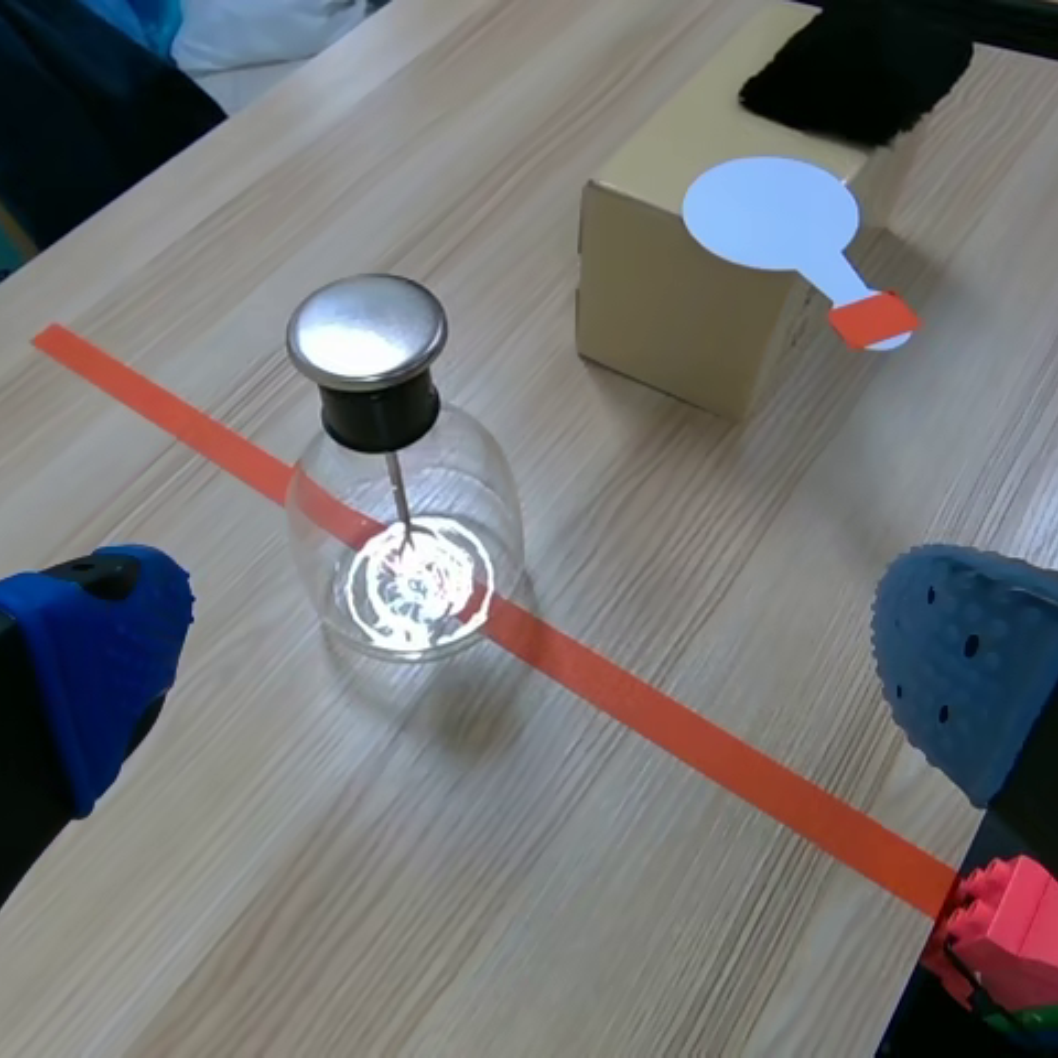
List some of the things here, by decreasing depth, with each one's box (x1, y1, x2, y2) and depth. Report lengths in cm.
- brown cardboard box: [577, 4, 913, 419], 39.9 cm
- black fuzzy object: [741, 0, 974, 148], 38.0 cm
- white paper paddle: [683, 156, 917, 350], 34.9 cm
- orange tape strip: [35, 324, 957, 917], 31.7 cm
- orange tape strip: [829, 291, 921, 350], 31.4 cm
- clear glass bottle: [287, 276, 522, 661], 31.2 cm

